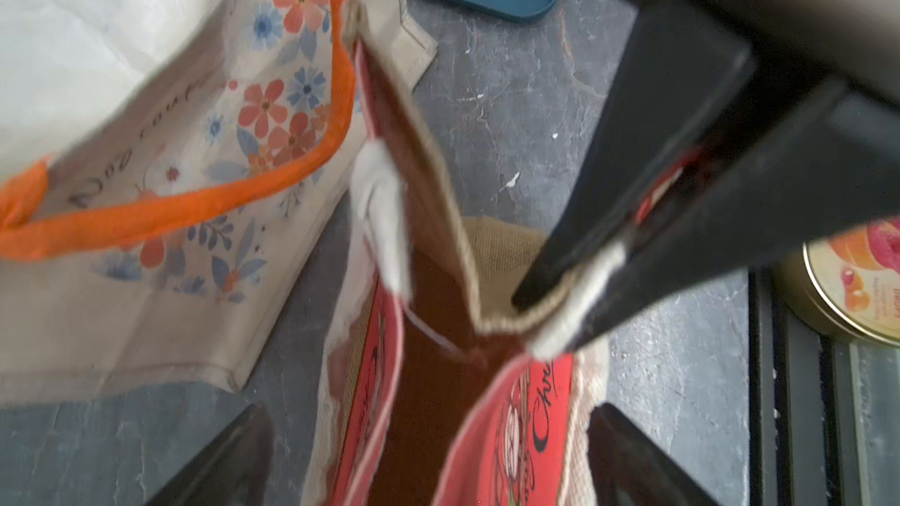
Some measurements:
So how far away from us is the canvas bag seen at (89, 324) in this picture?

about 7.8 inches

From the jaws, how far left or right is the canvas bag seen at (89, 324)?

left by 7.0 inches

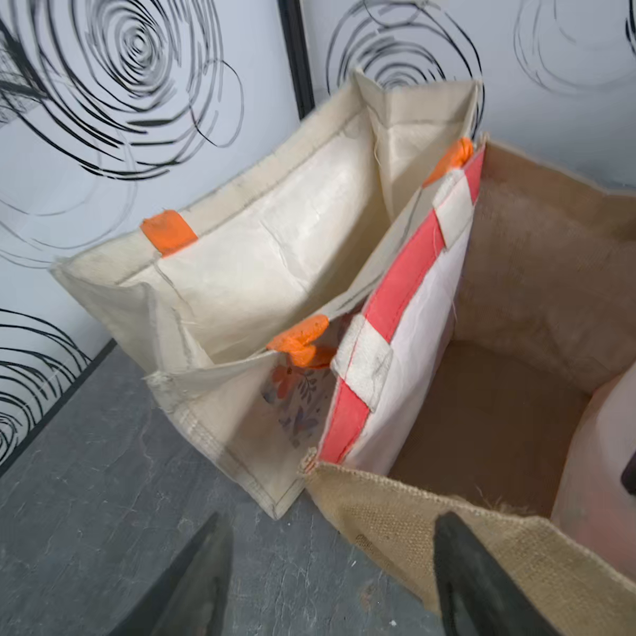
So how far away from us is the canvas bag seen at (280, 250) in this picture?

about 14.0 inches

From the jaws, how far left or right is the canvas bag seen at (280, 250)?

left by 2.1 inches

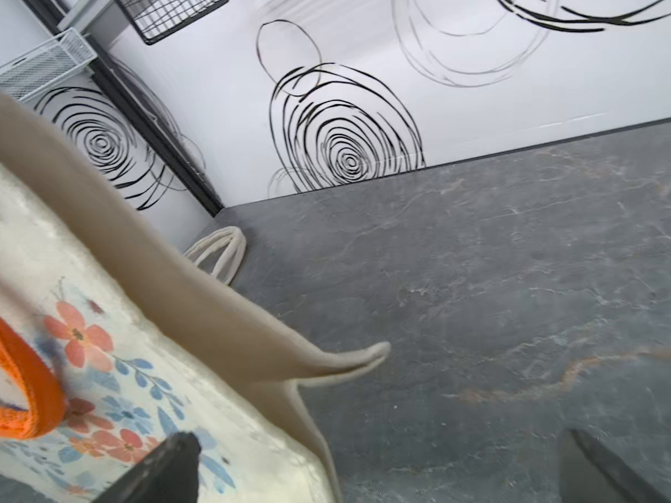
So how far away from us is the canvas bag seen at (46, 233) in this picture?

about 5.6 inches

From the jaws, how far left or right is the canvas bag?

left by 5.1 inches

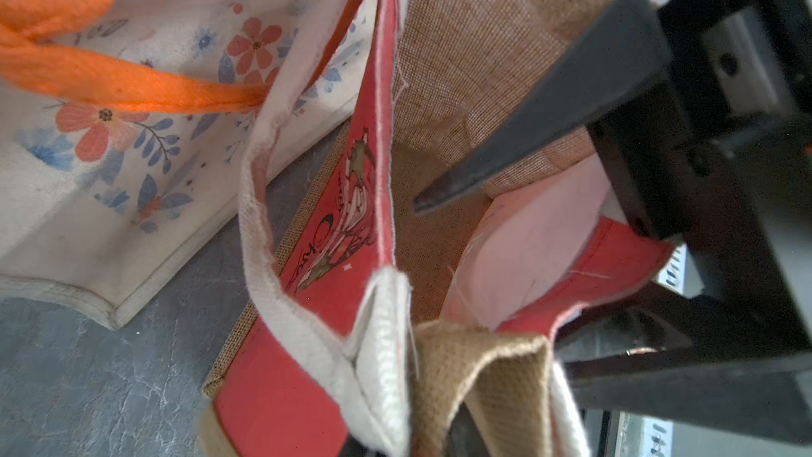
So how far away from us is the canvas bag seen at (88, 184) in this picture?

about 6.7 inches

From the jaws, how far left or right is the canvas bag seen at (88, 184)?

left by 6.5 inches

